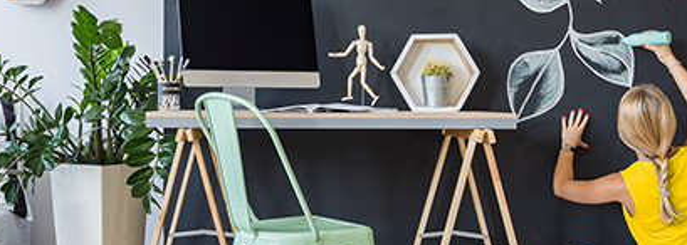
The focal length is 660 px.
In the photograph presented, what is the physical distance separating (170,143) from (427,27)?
3.49 ft

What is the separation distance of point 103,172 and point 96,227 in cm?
21

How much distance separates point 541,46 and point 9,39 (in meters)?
2.28

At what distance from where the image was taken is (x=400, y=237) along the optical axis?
2594 mm

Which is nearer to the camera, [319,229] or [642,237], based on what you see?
[319,229]

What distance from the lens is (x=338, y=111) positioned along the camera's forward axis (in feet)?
7.16

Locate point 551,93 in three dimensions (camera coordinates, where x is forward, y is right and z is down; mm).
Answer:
(2581, 786, -116)

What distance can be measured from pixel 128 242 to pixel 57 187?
34 centimetres

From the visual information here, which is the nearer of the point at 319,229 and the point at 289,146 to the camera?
the point at 319,229

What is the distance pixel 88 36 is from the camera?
233 cm

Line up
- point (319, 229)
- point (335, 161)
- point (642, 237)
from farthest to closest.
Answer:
point (335, 161) > point (642, 237) > point (319, 229)

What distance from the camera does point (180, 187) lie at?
2.52 meters

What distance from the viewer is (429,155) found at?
8.49ft

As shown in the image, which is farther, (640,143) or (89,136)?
(89,136)

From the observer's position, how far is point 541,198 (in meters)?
2.62

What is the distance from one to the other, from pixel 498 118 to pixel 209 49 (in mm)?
995

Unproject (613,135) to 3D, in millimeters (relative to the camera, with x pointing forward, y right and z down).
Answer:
(2613, 1023, 44)

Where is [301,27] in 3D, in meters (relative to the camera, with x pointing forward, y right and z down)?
(2.37, -0.16, -0.35)

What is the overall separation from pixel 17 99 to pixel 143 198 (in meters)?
0.70

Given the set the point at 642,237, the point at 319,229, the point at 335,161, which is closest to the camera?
the point at 319,229

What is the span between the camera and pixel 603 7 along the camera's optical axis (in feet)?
8.42

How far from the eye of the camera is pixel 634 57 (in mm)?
2583

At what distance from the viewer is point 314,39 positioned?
2.44m
